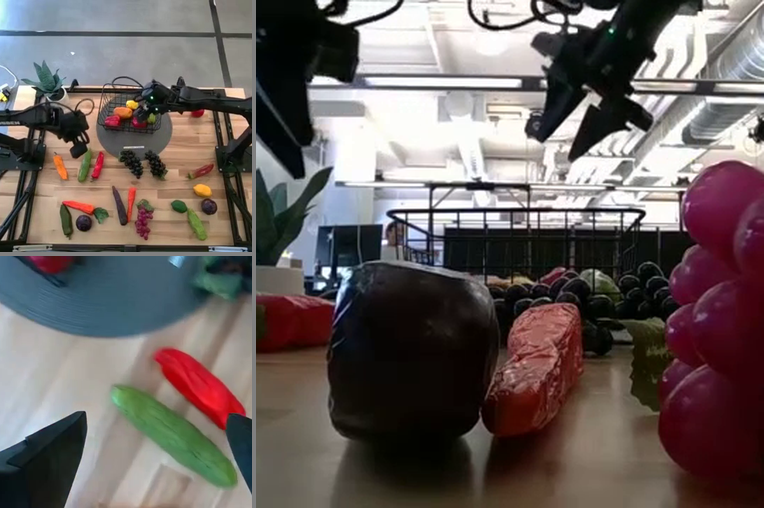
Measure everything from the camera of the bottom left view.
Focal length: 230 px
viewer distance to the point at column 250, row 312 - 0.270 m
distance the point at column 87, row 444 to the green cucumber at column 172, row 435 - 0.094 m
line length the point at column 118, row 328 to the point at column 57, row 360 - 0.074 m
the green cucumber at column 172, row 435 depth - 0.230 m
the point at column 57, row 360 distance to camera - 0.248 m
